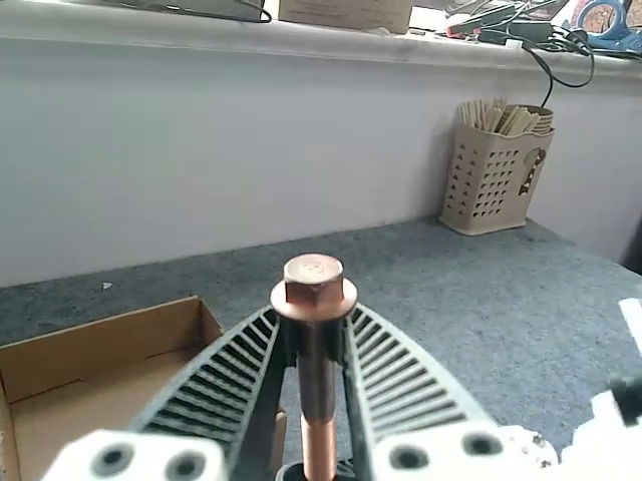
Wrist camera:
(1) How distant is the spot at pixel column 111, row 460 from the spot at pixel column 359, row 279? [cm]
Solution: 47.9 cm
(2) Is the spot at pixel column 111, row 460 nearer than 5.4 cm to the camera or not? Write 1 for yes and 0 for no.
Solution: 0
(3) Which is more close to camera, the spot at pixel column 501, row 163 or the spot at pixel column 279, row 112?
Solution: the spot at pixel column 279, row 112
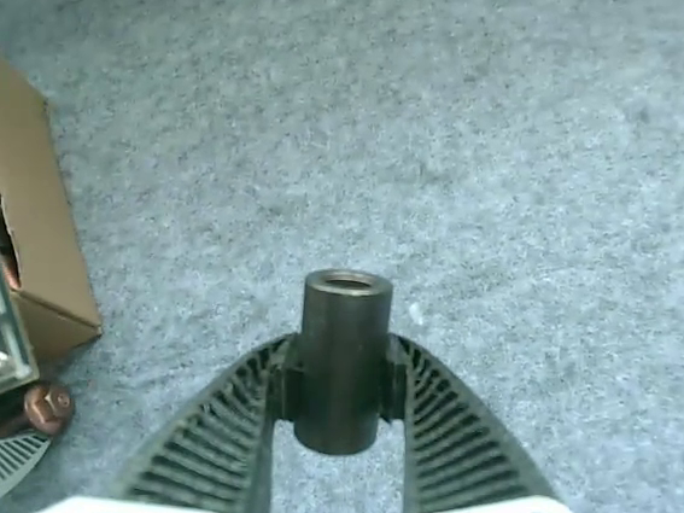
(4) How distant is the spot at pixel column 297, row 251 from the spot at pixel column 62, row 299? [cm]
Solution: 9.3 cm
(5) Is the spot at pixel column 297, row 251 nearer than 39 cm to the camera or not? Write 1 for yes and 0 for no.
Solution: 1
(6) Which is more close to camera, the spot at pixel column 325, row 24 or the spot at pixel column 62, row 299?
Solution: the spot at pixel column 62, row 299
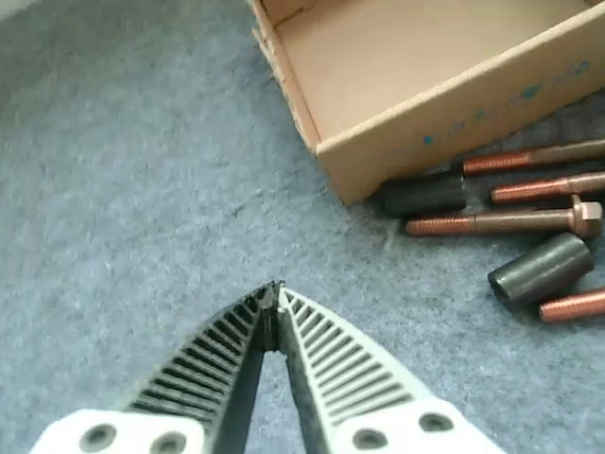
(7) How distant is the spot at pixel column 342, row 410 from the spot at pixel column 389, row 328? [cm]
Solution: 11.2 cm
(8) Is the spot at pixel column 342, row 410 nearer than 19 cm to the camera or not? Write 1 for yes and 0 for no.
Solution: 1
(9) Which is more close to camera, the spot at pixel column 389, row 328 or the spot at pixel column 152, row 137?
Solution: the spot at pixel column 389, row 328
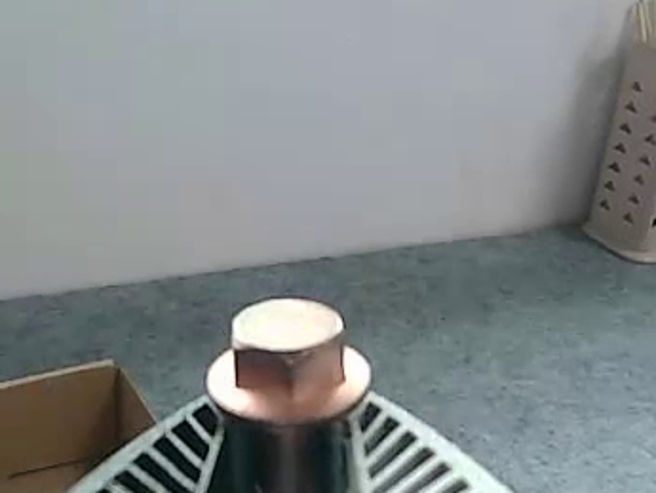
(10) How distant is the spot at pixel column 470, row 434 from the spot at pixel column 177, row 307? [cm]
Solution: 19.5 cm
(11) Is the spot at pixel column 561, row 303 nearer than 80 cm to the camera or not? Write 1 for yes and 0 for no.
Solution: 1
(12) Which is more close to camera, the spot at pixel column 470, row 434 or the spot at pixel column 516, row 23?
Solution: the spot at pixel column 470, row 434
